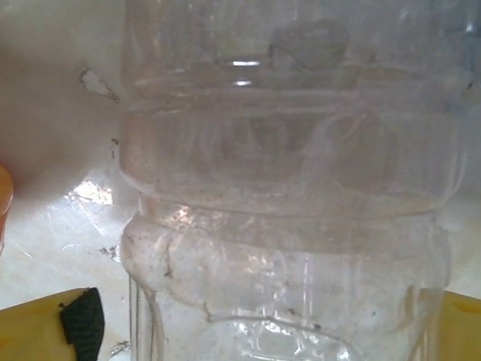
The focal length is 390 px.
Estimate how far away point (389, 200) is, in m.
0.11
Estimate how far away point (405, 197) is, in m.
0.11
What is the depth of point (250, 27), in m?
0.10
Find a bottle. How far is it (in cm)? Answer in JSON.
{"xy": [290, 146], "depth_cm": 10.1}
